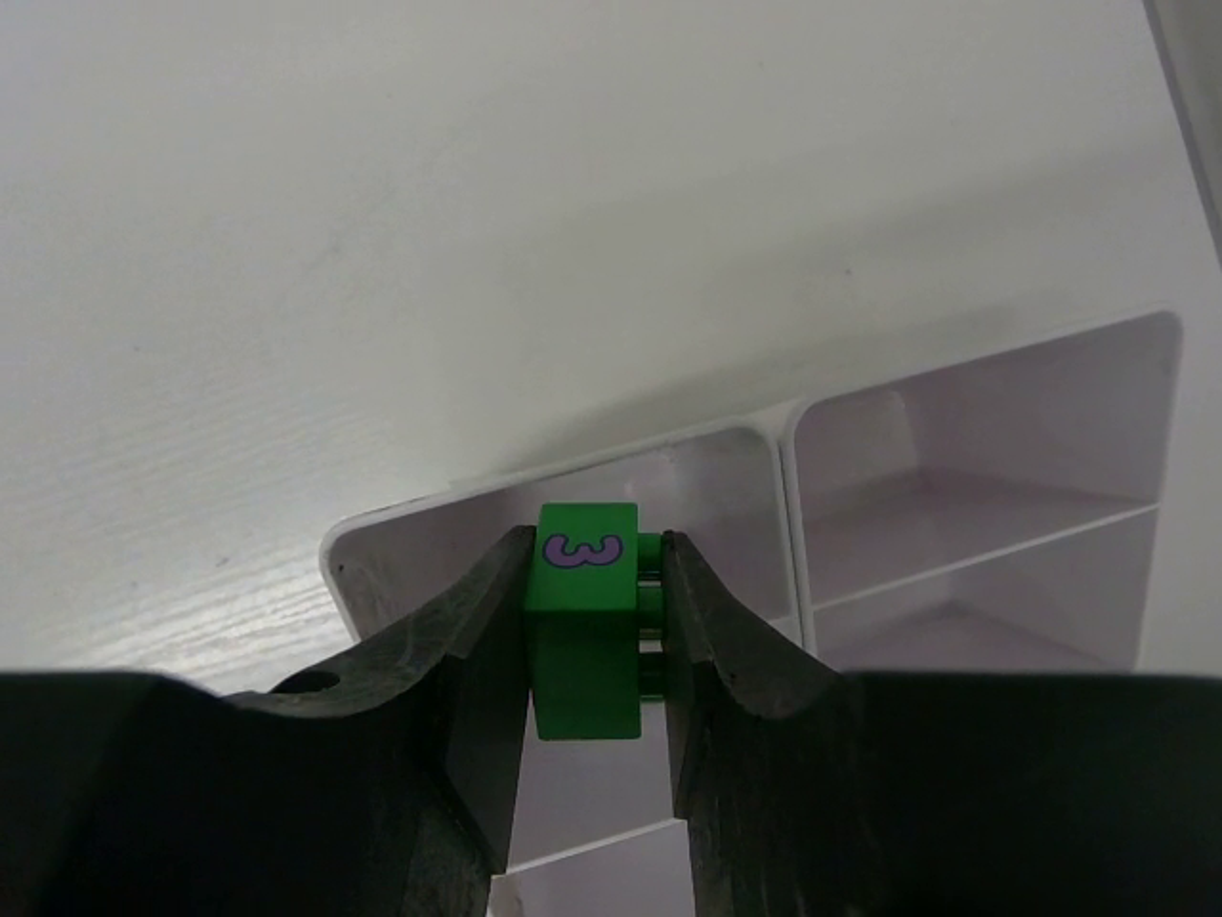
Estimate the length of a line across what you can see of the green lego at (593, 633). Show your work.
Real size: about 4.2 cm
Edge pixels: (593, 505), (593, 738)
Size in pixels = 738 - 505 = 233 px
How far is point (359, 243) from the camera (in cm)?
27.8
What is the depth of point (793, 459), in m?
0.157
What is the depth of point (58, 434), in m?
0.268
